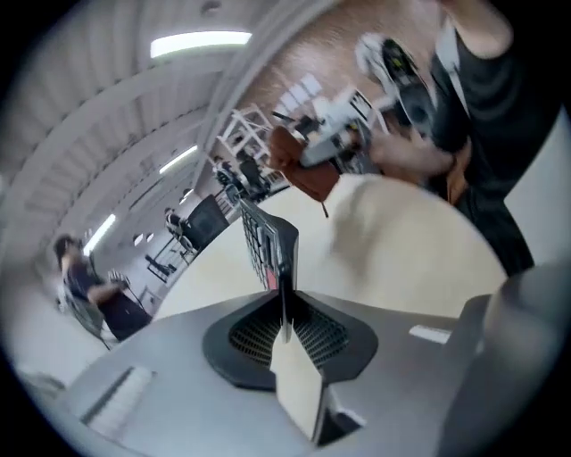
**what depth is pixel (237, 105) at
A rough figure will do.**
93 inches

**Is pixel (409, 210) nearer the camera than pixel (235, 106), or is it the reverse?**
pixel (409, 210)

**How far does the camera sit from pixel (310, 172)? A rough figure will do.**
9 inches

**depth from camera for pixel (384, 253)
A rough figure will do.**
7 inches

